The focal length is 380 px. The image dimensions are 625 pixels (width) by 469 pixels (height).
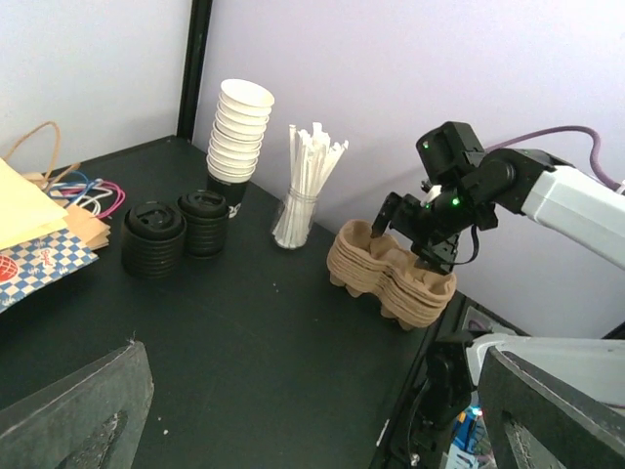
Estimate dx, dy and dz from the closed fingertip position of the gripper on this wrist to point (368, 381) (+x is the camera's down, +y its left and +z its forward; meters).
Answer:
(0.184, -0.081, 0.478)

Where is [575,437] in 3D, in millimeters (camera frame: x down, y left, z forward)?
(32, -42, 61)

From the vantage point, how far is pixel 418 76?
0.678m

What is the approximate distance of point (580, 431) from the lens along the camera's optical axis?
0.196ft

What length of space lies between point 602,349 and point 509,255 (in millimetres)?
393

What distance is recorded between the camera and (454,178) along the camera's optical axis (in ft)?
1.558

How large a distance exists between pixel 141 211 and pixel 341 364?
373 mm

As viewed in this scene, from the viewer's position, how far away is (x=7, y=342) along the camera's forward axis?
0.453 meters

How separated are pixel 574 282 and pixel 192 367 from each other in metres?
0.676

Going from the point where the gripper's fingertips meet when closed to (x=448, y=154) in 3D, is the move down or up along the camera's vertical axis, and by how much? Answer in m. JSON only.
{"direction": "up", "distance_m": 0.135}

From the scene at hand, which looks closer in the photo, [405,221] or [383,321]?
[405,221]

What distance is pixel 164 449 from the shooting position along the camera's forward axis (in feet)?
1.385

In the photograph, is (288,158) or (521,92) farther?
(288,158)

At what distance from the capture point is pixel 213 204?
0.631 m

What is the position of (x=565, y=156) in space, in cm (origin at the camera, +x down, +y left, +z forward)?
(-13.2, -41.6, 62.6)

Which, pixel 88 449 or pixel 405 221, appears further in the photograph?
pixel 405 221

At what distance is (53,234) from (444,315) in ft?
2.209

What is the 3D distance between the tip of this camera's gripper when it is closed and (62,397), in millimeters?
54

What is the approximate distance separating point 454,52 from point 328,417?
606 mm

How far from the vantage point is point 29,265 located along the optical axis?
493 mm

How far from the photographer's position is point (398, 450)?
1.622 feet

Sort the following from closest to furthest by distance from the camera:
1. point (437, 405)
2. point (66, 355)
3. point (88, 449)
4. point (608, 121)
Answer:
point (88, 449) < point (66, 355) < point (437, 405) < point (608, 121)

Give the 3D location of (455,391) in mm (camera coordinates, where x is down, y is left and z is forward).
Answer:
(198, -181, 487)

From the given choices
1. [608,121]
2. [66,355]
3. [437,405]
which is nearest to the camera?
[66,355]

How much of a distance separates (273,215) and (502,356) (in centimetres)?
73.6

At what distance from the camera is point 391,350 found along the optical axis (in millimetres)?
633

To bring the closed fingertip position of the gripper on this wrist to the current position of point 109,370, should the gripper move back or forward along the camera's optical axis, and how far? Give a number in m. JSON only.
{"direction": "back", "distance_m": 0.018}
